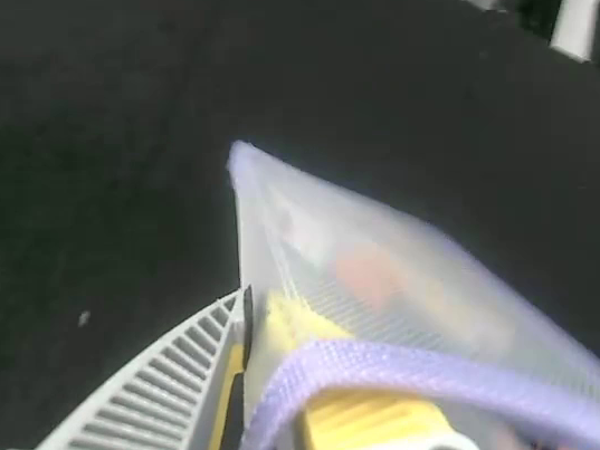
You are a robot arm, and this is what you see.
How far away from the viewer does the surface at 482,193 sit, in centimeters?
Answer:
39.5 cm or so.
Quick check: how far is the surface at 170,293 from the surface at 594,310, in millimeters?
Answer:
Just about 320 mm.
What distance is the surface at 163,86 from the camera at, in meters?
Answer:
That's 0.358 m.
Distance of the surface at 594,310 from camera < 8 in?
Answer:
no
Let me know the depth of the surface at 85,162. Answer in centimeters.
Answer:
I'd say 33.7 cm.
